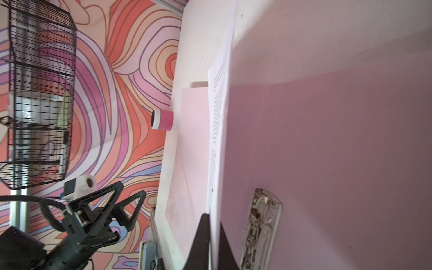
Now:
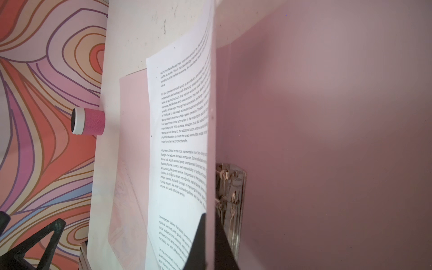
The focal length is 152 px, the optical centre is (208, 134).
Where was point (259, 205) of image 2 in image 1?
[288, 236]
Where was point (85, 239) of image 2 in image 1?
[154, 205]
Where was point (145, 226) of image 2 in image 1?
[197, 215]
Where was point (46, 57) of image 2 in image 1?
[138, 69]
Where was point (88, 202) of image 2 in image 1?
[158, 179]
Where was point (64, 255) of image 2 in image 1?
[141, 212]
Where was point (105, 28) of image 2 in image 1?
[178, 40]
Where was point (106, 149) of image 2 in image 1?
[173, 143]
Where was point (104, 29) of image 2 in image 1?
[178, 40]
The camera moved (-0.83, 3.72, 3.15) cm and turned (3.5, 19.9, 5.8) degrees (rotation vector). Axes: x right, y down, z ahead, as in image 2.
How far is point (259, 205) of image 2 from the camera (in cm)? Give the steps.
In image 1: (288, 236)
Lens distortion: small, but non-square pixels can throw off triangulation
Depth by eye ≈ 11.5 cm
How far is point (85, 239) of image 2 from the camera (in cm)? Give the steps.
In image 1: (154, 205)
Lens distortion: small, but non-square pixels can throw off triangulation
Depth by eye ≈ 47.4 cm
